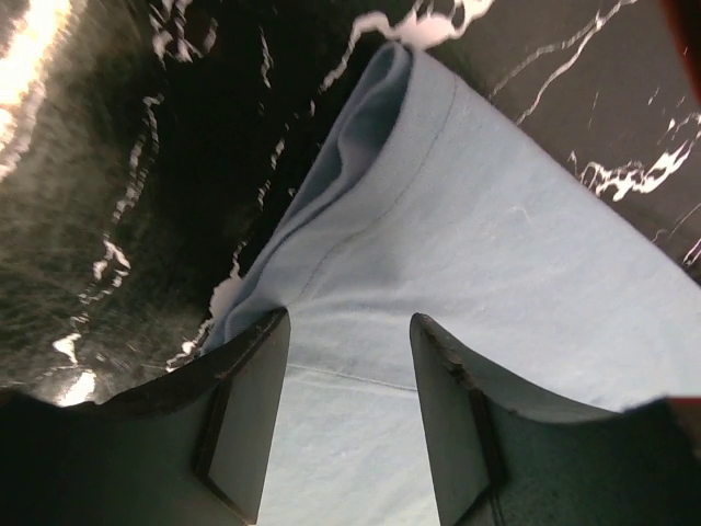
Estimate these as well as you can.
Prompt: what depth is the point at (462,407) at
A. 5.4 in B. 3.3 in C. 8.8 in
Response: B

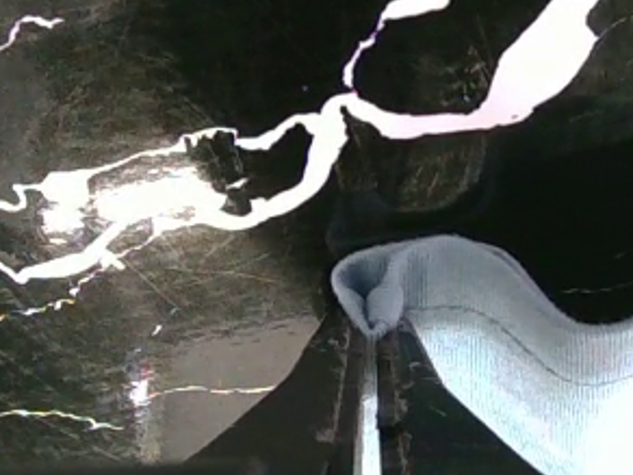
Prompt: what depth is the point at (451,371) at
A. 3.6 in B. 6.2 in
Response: B

